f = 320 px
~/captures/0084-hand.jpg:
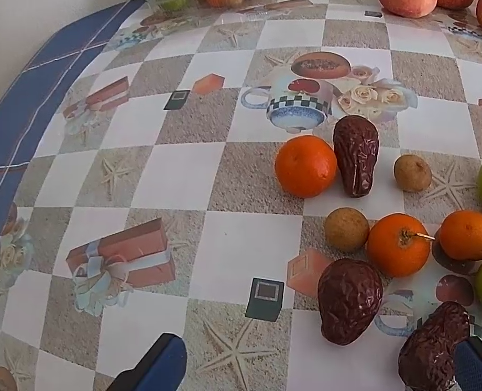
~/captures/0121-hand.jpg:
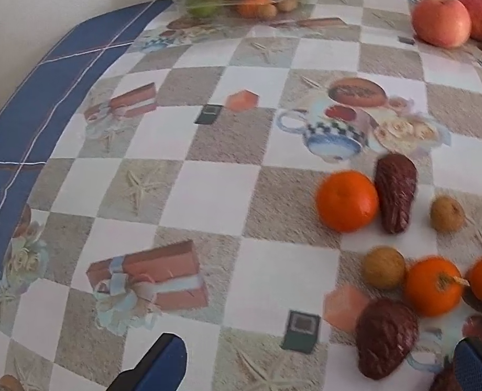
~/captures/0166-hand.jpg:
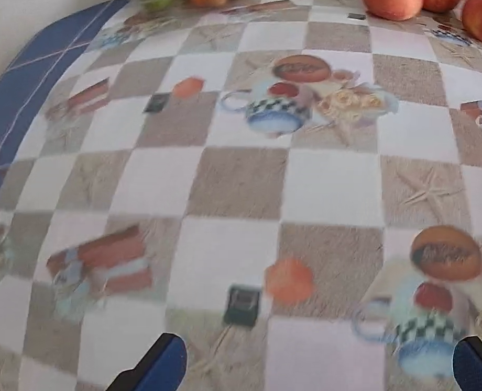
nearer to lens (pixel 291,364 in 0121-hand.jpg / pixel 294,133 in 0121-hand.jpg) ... Pixel 291,364 in 0121-hand.jpg.
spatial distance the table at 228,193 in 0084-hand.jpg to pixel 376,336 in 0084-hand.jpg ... 13.7 cm.
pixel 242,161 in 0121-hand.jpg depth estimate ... 25.7 cm.
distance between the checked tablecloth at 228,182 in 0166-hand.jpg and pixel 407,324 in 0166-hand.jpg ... 15.3 cm.
